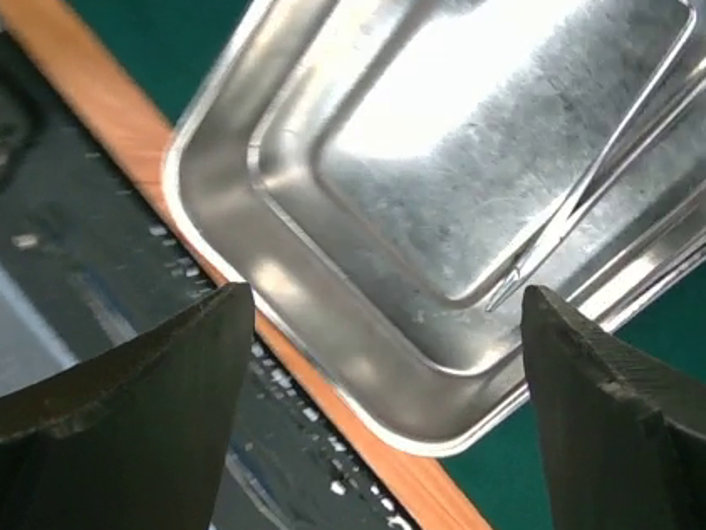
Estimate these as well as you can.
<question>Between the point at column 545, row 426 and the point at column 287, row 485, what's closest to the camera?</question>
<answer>point at column 545, row 426</answer>
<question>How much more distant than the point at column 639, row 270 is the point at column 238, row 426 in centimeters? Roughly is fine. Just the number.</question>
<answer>13</answer>
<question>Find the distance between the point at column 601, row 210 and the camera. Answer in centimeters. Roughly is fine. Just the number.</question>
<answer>23</answer>
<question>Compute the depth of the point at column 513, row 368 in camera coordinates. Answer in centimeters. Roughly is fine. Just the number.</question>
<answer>26</answer>
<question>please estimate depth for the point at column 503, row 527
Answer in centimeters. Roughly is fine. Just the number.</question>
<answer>30</answer>
